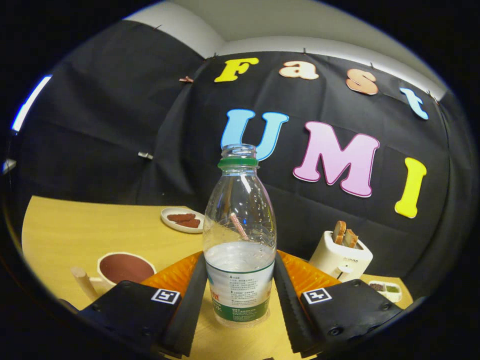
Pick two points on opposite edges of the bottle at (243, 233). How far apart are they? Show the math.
Actual size ≈ 5.4 cm
Edge pixels: (203, 233), (276, 233)
Size in the image = 276 − 203 = 73 px
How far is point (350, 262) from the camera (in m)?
0.229
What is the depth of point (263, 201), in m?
0.116
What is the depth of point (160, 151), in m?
1.021
